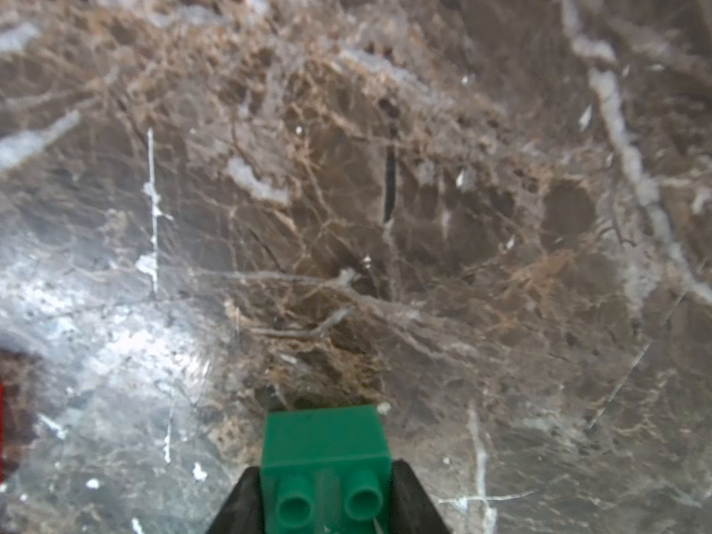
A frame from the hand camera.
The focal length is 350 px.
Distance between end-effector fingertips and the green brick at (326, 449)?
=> 1.6 cm.
